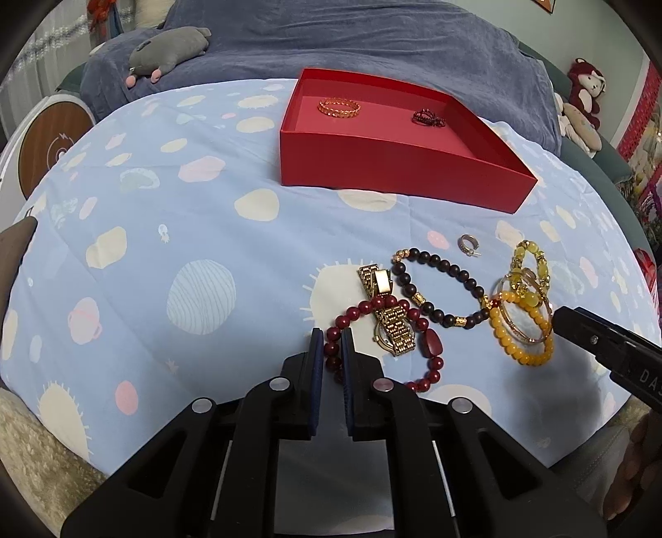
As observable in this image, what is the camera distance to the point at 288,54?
2.409ft

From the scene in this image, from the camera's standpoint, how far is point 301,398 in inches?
2.90

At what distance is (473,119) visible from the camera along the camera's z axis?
269 mm

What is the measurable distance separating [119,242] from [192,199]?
0.07 metres

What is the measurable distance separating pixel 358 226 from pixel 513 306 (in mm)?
133

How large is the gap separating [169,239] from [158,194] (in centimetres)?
6.2

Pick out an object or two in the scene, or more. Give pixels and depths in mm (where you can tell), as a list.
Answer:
- gold watch (393, 327): 133 mm
- red bead bracelet (430, 348)
- red tray (397, 174): 185 mm

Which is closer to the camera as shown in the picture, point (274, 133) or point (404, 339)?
point (404, 339)

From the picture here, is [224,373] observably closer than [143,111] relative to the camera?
Yes

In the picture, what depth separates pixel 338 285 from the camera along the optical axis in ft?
0.49

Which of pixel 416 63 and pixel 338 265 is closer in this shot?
pixel 338 265

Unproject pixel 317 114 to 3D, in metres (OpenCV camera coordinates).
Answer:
(-0.018, -0.196, 0.282)

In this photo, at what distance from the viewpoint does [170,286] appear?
0.441ft

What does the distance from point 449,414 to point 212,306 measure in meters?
0.13

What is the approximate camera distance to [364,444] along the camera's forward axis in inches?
3.97

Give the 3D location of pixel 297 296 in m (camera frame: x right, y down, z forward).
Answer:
(-0.019, 0.016, 0.142)

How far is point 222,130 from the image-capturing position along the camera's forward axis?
24.5 cm

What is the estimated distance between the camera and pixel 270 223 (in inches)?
6.70
